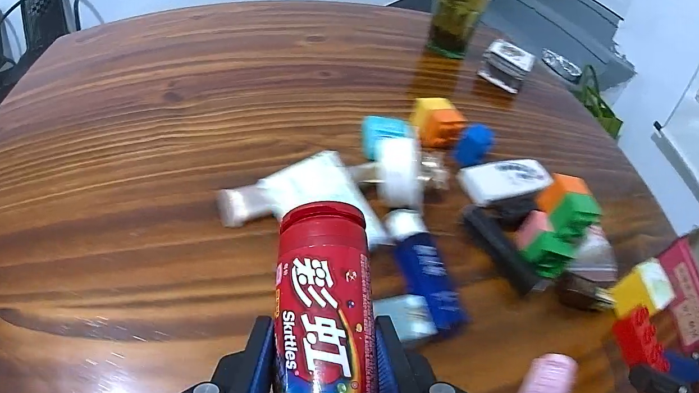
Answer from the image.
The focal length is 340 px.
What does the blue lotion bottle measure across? My estimate is 0.026 m.
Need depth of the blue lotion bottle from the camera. It's about 0.202 m away.
